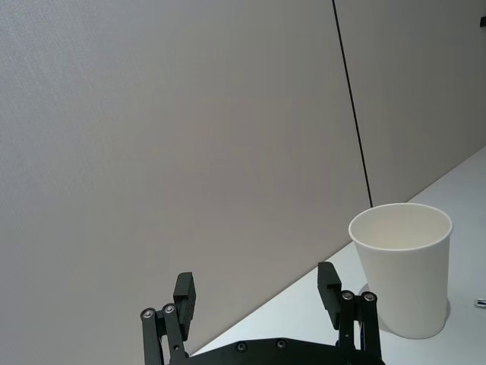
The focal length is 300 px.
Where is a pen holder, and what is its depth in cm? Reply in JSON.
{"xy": [403, 277], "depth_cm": 25.4}
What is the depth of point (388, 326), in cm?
30.1
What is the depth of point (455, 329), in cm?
29.2
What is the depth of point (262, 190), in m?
0.378
